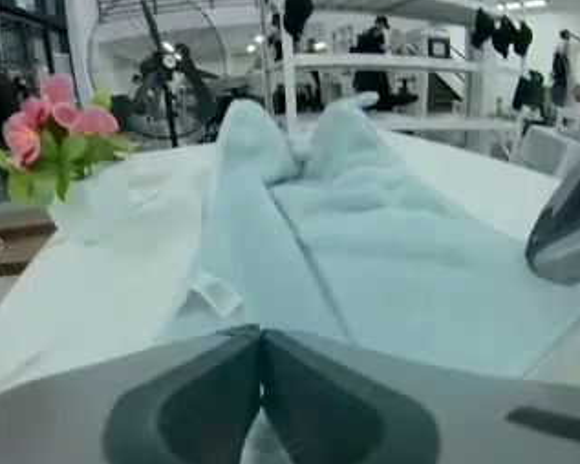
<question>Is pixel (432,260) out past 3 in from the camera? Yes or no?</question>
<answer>yes</answer>
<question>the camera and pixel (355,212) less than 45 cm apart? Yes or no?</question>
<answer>yes</answer>
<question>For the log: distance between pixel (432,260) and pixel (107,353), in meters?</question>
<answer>0.226</answer>
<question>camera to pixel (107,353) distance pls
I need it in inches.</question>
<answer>5.3</answer>
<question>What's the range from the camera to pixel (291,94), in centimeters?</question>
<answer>131.2</answer>
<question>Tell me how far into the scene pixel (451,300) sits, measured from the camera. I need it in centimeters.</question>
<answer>16.9</answer>
